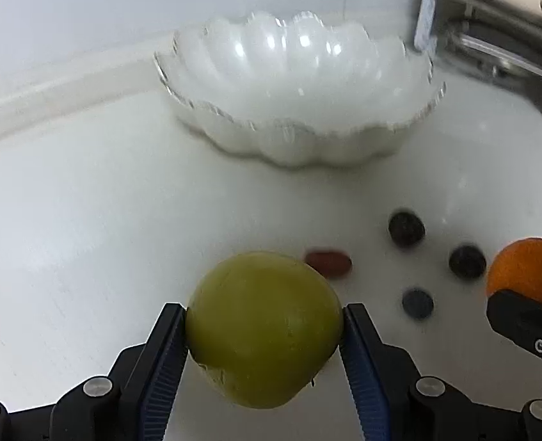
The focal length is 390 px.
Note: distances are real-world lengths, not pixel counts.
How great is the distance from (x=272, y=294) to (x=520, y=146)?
436mm

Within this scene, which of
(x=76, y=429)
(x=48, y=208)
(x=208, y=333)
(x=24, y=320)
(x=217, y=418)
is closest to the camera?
(x=76, y=429)

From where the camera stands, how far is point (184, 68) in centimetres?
38.9

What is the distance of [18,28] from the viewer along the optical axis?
32.5cm

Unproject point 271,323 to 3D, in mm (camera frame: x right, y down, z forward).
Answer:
(0, 27, 100)

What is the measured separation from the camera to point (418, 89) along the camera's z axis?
37.1 cm

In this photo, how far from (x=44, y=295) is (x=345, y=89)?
0.378 m

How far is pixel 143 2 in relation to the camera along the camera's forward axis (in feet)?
1.257

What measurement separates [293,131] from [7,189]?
273 mm

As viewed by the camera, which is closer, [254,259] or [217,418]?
[254,259]

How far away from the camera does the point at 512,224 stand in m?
0.306

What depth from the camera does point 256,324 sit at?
0.327 ft

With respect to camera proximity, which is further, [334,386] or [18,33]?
[18,33]

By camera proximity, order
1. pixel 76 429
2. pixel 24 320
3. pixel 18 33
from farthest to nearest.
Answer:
pixel 18 33, pixel 24 320, pixel 76 429

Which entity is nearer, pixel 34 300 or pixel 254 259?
pixel 254 259

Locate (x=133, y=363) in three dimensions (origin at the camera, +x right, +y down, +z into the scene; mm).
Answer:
(-33, 35, 87)

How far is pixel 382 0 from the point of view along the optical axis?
0.539 metres

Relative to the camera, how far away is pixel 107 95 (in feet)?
1.386

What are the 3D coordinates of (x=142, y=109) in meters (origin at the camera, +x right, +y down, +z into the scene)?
(-0.144, -0.124, 0.413)

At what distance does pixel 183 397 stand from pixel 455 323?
17.9 cm

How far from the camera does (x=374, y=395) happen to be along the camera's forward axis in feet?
0.261

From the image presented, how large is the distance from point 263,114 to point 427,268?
0.227 meters

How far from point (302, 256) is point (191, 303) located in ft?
0.563
